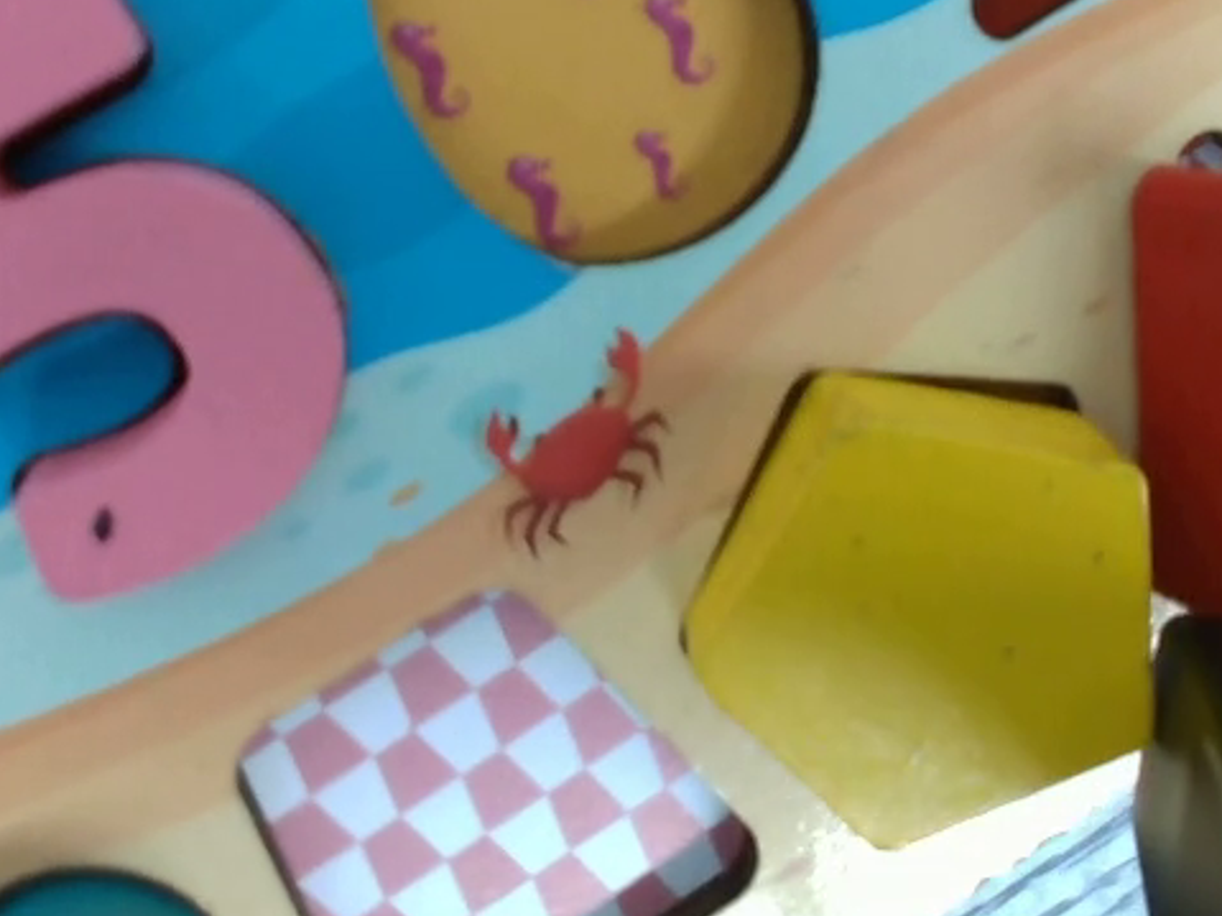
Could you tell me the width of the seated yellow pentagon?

33 millimeters.

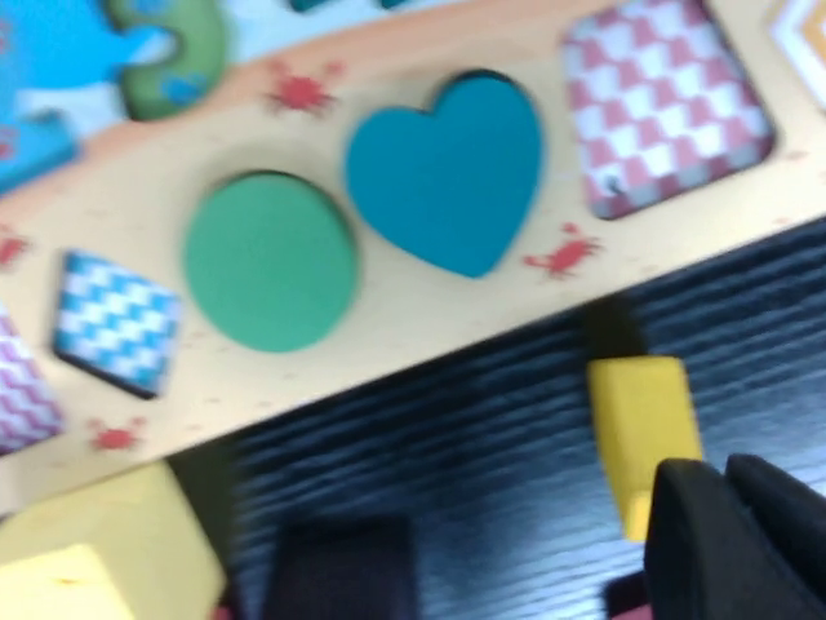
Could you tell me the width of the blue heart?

32 millimeters.

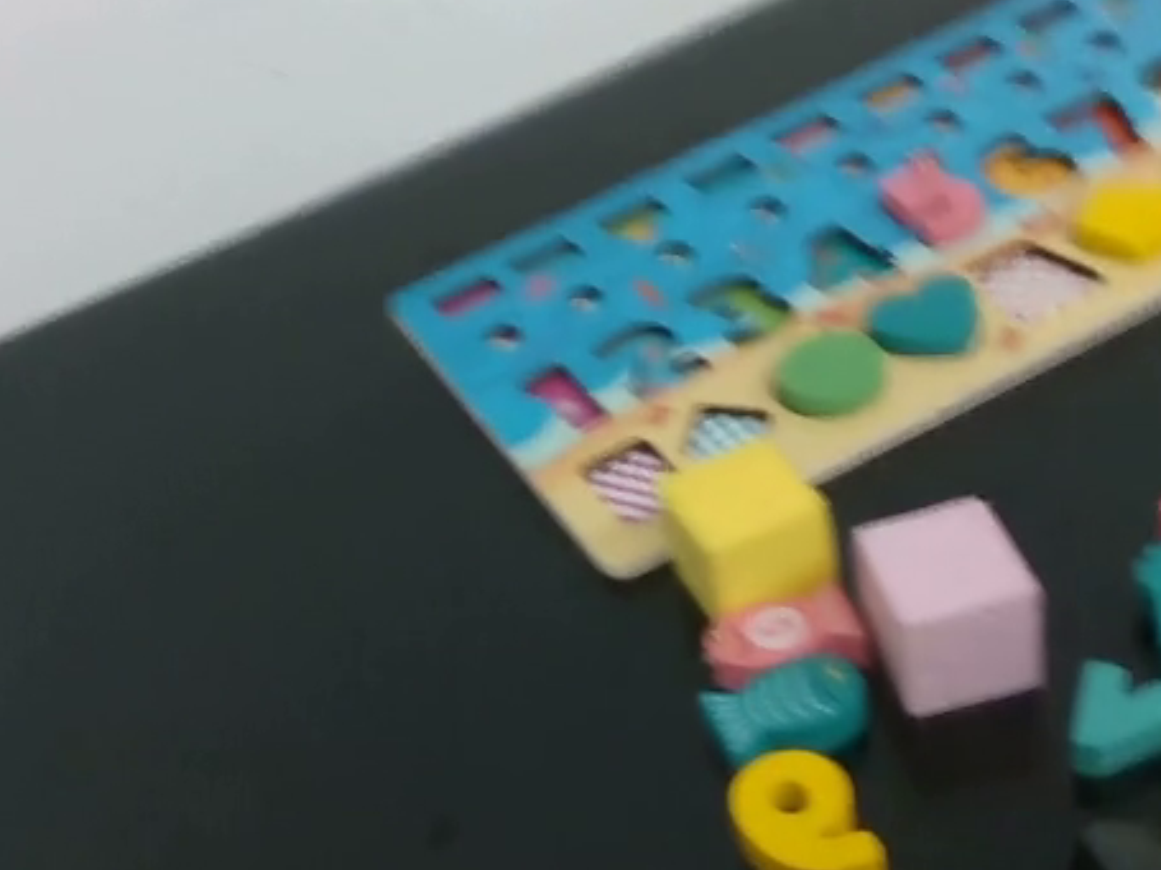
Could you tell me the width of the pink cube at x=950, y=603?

43 millimeters.

